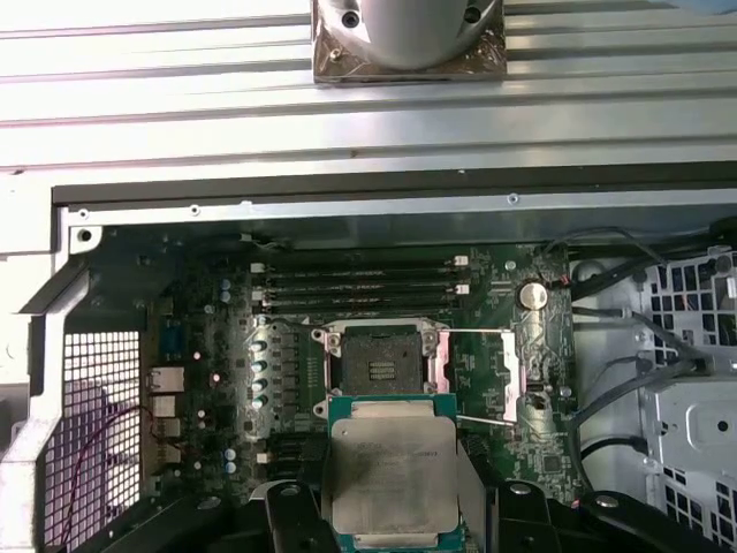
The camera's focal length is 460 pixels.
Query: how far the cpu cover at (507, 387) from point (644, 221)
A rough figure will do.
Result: 0.13 m.
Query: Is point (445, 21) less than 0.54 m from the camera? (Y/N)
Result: Y.
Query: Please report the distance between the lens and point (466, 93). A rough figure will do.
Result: 0.38 m.
